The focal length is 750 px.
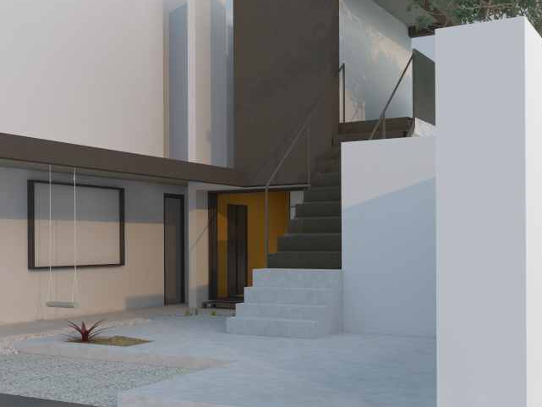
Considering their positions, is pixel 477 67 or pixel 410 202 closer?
pixel 477 67

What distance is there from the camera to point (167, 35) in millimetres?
14413

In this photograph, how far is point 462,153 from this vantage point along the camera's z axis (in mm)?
4097

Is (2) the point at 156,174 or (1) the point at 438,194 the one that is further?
(2) the point at 156,174

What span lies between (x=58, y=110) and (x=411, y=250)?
5.94m

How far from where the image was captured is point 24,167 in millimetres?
10581

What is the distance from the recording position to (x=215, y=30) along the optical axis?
13618 millimetres

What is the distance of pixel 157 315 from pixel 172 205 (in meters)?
2.79

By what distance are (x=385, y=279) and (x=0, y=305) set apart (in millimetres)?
5350

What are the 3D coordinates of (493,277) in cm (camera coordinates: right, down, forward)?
(120, 40, 398)

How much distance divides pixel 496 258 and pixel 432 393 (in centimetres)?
154

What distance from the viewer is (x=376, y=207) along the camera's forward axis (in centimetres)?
863

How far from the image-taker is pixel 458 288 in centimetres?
407

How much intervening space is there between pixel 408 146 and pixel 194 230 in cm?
542

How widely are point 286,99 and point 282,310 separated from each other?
4.29 metres

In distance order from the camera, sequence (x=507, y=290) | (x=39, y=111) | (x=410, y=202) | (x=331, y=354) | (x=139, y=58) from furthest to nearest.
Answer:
1. (x=139, y=58)
2. (x=39, y=111)
3. (x=410, y=202)
4. (x=331, y=354)
5. (x=507, y=290)

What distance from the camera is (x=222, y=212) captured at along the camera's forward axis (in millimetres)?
13635

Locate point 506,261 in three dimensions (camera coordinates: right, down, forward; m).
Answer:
(1.26, 0.31, 3.95)

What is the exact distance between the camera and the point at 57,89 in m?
11.4

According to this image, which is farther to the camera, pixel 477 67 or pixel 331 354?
pixel 331 354

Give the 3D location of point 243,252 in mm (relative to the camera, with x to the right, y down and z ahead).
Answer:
(-515, 941, 14257)

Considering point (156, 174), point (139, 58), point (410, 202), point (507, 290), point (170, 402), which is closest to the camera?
point (507, 290)

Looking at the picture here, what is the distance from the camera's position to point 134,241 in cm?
1275
